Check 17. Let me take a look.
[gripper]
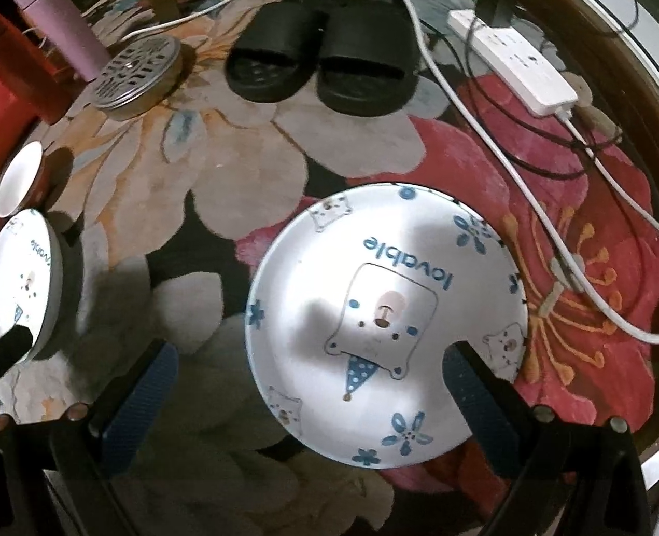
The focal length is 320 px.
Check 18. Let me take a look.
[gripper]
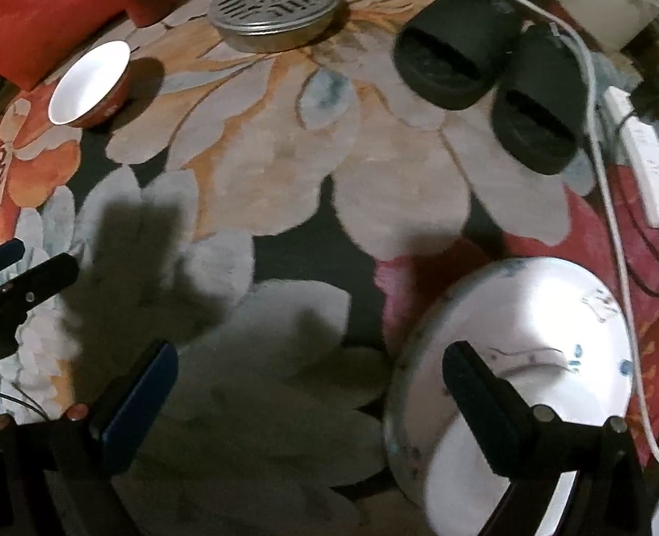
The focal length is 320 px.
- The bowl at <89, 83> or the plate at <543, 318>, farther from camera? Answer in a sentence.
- Of the bowl at <89, 83> and the plate at <543, 318>, the camera is farther from the bowl.
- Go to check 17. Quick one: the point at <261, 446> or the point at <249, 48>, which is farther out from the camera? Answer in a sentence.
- Seen from the camera, of the point at <249, 48> and the point at <261, 446> the further one is the point at <249, 48>.
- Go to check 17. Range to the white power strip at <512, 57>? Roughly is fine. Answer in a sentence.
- From the lens, the white power strip at <512, 57> is about 27 centimeters away.
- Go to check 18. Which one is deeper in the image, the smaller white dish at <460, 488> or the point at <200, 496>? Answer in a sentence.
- For the point at <200, 496> versus the smaller white dish at <460, 488>, the deeper object is the point at <200, 496>.
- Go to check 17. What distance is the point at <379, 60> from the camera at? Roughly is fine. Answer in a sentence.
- The photo places the point at <379, 60> at a depth of 25 centimeters.
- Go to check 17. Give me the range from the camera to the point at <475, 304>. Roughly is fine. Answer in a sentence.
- The distance between the lens and the point at <475, 304> is 20 centimeters.
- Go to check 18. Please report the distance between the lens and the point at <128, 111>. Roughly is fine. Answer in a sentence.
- From where the picture was taken, the point at <128, 111> is about 25 centimeters away.
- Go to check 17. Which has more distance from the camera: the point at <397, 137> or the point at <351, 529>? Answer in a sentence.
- Comparing the point at <351, 529> with the point at <397, 137>, the object at greater depth is the point at <397, 137>.
